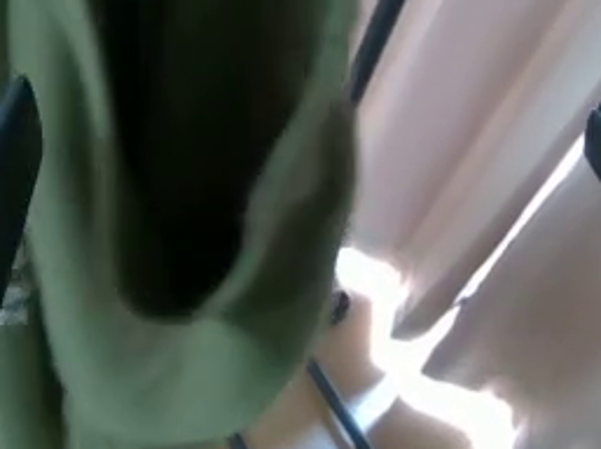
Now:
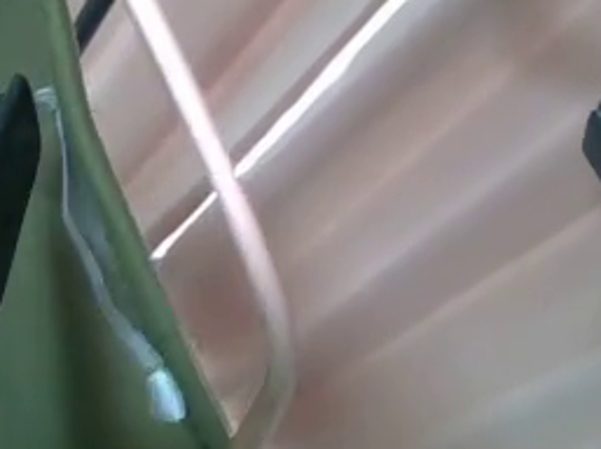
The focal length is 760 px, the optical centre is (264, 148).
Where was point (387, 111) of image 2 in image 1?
out of view
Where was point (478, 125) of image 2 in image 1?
out of view
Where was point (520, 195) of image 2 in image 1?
out of view
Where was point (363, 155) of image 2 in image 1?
out of view
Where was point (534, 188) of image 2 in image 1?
out of view
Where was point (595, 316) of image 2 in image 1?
out of view
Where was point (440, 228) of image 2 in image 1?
out of view
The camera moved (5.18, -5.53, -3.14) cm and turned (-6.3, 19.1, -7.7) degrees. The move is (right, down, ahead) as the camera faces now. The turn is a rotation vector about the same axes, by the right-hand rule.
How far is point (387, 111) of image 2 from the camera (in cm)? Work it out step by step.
Same point in image 1: out of view, so can't triangulate
Depth by eye ≈ 71.8 cm
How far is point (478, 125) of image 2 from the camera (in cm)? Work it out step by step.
Same point in image 1: out of view, so can't triangulate
Depth by eye ≈ 65.9 cm
